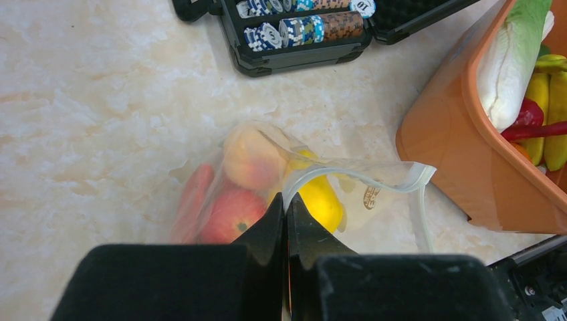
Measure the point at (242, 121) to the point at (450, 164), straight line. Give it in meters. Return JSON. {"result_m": 0.282}
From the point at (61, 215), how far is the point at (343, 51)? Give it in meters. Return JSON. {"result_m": 0.419}
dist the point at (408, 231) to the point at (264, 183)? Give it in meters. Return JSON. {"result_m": 0.260}
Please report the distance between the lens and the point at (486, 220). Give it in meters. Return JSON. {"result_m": 0.411}
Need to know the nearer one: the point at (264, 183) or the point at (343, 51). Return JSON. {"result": "point at (264, 183)"}
